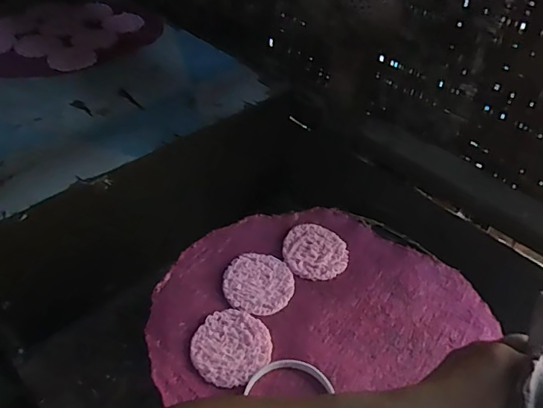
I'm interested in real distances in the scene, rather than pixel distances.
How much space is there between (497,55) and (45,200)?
2.270ft

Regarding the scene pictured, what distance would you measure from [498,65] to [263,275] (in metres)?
0.519

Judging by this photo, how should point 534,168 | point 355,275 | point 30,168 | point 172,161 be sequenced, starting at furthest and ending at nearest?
point 534,168 → point 172,161 → point 30,168 → point 355,275

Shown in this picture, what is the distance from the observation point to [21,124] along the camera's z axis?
0.688 meters

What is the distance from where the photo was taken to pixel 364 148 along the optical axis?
91.0cm

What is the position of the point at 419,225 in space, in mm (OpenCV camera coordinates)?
(257, 37, 828)

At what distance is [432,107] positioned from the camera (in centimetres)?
87.5

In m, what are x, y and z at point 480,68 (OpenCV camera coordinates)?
(0.340, -0.219, 0.777)

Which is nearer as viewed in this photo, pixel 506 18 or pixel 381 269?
pixel 381 269

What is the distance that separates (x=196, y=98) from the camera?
795 mm

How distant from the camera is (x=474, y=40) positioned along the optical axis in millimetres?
764

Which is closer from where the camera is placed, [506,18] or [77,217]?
[77,217]

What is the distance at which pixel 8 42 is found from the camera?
2.821 feet

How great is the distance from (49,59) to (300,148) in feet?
1.537

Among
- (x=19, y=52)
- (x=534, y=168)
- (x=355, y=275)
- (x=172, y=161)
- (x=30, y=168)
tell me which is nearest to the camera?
(x=355, y=275)

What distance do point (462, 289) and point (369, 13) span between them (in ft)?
1.236

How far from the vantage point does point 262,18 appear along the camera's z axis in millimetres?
1087

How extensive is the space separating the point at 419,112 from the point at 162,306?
2.034ft

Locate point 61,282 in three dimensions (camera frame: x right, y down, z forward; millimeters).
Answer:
(-323, 120, 734)

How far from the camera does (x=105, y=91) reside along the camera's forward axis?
2.537 feet

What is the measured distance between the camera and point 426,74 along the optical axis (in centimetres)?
86.1

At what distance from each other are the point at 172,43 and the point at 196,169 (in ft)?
1.039

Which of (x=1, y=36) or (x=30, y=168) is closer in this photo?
(x=30, y=168)
